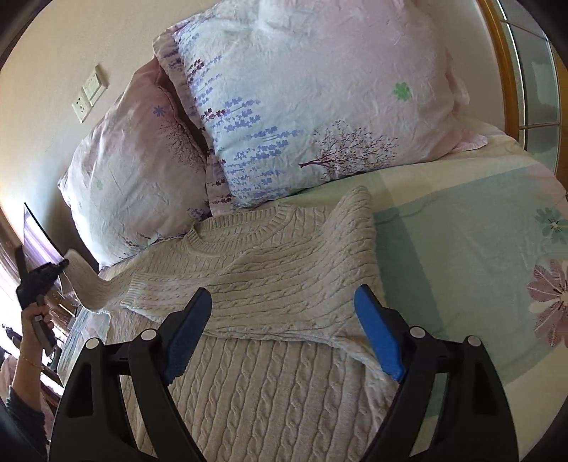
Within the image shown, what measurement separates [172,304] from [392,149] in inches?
14.15

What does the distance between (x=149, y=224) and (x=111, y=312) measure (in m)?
0.190

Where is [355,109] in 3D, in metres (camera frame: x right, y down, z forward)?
(0.092, -0.146, 0.227)

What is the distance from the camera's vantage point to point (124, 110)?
0.254 metres

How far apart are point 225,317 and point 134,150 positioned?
299mm

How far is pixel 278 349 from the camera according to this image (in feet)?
0.564

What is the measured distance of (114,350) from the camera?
2.31 inches

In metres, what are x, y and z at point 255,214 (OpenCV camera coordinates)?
(-0.038, -0.022, 0.330)

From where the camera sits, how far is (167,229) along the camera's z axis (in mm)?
373

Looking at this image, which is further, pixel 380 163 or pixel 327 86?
pixel 380 163

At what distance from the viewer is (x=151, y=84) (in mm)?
262

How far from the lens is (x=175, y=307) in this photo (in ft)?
0.783

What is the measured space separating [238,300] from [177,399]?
0.463 ft

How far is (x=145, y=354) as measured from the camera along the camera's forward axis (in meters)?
0.057

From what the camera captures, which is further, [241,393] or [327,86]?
[327,86]

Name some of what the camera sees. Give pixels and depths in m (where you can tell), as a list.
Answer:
- wall socket plate (89, 94)
- bed (462, 249): 0.149 m
- cream cable-knit sweater (270, 270)
- blue-and-pink pillow (312, 107): 0.236 m

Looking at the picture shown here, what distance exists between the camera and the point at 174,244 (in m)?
0.362

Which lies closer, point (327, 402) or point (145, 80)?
point (327, 402)
